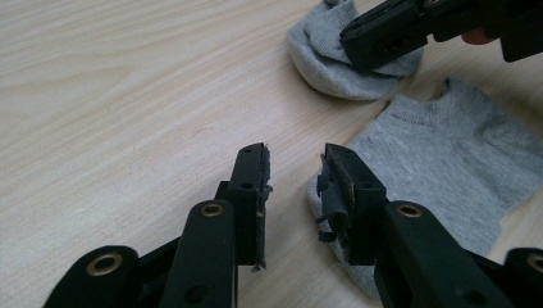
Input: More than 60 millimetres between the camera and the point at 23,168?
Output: Yes
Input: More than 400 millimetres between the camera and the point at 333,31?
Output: No
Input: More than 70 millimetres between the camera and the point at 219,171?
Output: Yes
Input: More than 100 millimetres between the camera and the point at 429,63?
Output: Yes
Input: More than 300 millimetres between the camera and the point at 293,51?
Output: No
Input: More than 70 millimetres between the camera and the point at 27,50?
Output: Yes
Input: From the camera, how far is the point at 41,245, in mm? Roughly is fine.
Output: ~109 millimetres
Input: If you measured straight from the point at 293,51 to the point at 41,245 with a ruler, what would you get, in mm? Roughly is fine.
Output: ~151 millimetres
